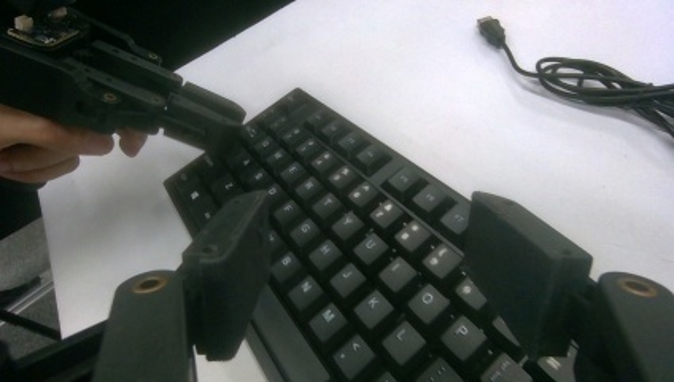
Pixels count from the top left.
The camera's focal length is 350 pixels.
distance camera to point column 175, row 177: 250mm
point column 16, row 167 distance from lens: 196mm
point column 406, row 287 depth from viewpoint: 155mm
